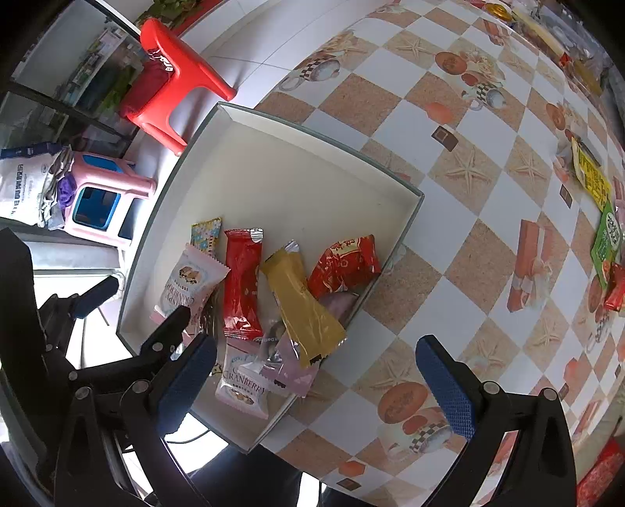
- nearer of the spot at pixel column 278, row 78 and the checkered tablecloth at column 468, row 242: The checkered tablecloth at column 468, row 242.
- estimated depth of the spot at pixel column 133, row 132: 858 millimetres.
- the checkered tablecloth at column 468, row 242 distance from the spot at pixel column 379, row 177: 97 millimetres.
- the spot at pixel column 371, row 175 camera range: 177 millimetres.
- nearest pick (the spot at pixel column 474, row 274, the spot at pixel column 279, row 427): The spot at pixel column 474, row 274.
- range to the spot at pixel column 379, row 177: 174 millimetres.
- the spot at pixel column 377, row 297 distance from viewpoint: 193 millimetres.
